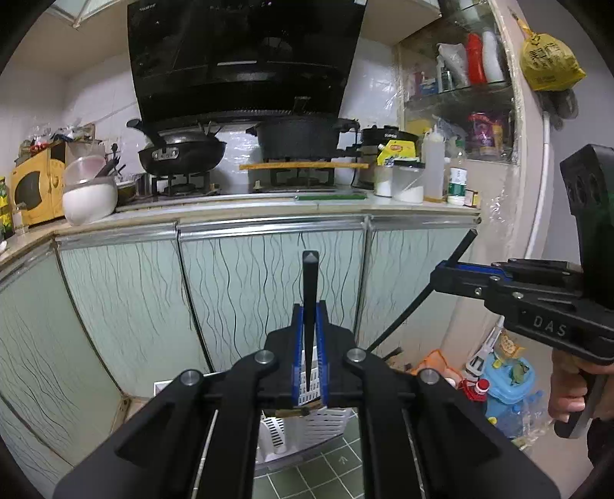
<question>Work out how far point (286, 119) is from the camera's viewpoint. (Unit: inches) Just the number.</question>
<answer>25.4</answer>
<question>What's the camera's distance to the black chopstick at (309, 291)? (Unit: inches) Just the number.</question>
<answer>4.1</answer>
<question>How far away from the viewer does point (344, 107) sit? (Unit: inches) Just the number.</question>
<answer>37.9</answer>
<question>What's the range from the camera to point (506, 310)? (Unit: inches) Just the number.</question>
<answer>3.9</answer>
<question>What distance separates point (361, 68) from the camera? (Unit: inches) Just the number.</question>
<answer>35.1</answer>
<question>Find the distance between point (471, 327) and the camera. (Unit: inches) Just the number.</question>
<answer>26.9</answer>
<question>depth of point (423, 146)
(Unit: inches) Just the number.</question>
<answer>25.6</answer>
